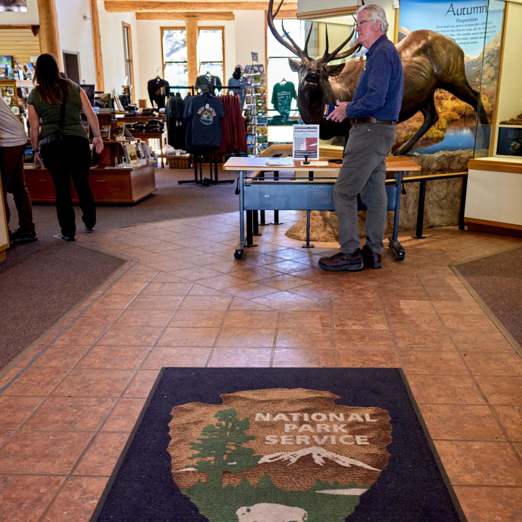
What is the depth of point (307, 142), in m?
4.91
